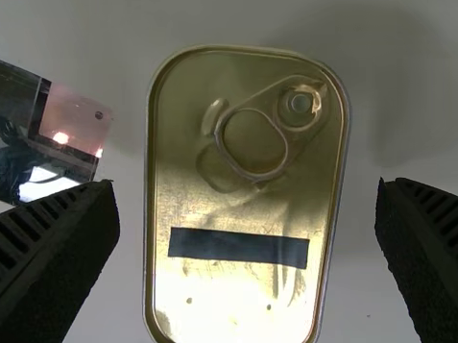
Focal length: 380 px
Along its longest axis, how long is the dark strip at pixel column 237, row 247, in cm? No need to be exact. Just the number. 4
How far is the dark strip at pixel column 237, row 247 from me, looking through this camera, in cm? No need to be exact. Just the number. 11
